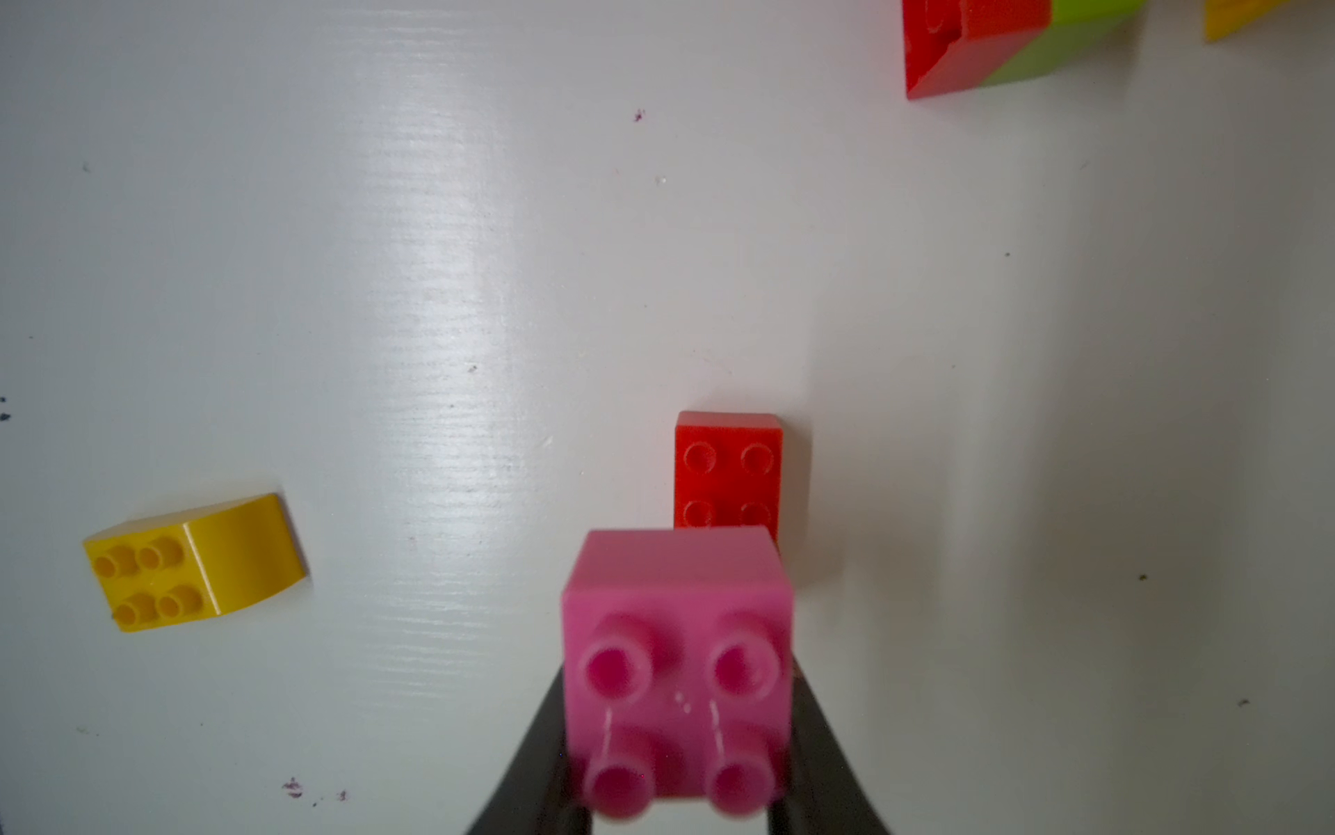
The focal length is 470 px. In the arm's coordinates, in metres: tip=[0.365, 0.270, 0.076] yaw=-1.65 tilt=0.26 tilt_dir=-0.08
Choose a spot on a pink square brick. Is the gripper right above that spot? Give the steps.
Pink square brick: at (674, 601)
Spot straight below the gripper: (675, 679)
Offset right in the image ≈ -0.001 m
Offset up in the image ≈ 0.032 m
Image right, in the arm's axes = (cos(yaw), sin(yaw)) = (cos(-1.65), sin(-1.65)) = (-0.079, -0.997)
Image up, in the arm's axes = (-sin(yaw), cos(yaw)) = (0.997, -0.079)
Move = offset right × image right + offset up × image up = -0.001 × (-0.079, -0.997) + 0.032 × (0.997, -0.079) = (0.032, -0.002) m
Target = tip + move = (0.365, 0.270) + (0.032, -0.002) = (0.397, 0.268) m
Length of the move = √(0.032² + (-0.002)²) = 0.032 m
Lined up (within 0.02 m)? 0.032 ≥ 0.02, so no
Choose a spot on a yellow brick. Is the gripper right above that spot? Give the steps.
Yellow brick: at (183, 566)
Spot straight below the gripper: (675, 679)
Offset right in the image ≈ -0.158 m
Offset up in the image ≈ -0.008 m, ignoring height (the point only appears above the landing spot because of the viewpoint)
Image right, in the arm's axes = (cos(yaw), sin(yaw)) = (cos(-1.65), sin(-1.65)) = (-0.079, -0.997)
Image up, in the arm's axes = (-sin(yaw), cos(yaw)) = (0.997, -0.079)
Move = offset right × image right + offset up × image up = -0.158 × (-0.079, -0.997) + (-0.008) × (0.997, -0.079) = (0.005, 0.158) m
Target = tip + move = (0.365, 0.270) + (0.005, 0.158) = (0.370, 0.428) m
Length of the move = √(0.005² + 0.158²) = 0.158 m
Lined up (within 0.02 m)? 0.158 ≥ 0.02, so no
